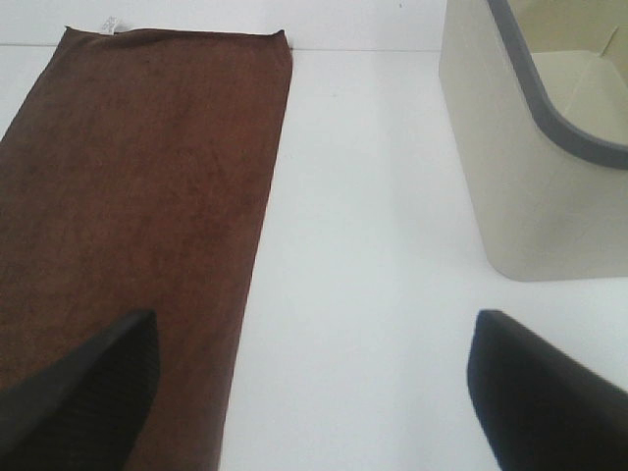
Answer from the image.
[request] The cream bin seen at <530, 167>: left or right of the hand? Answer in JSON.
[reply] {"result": "right"}
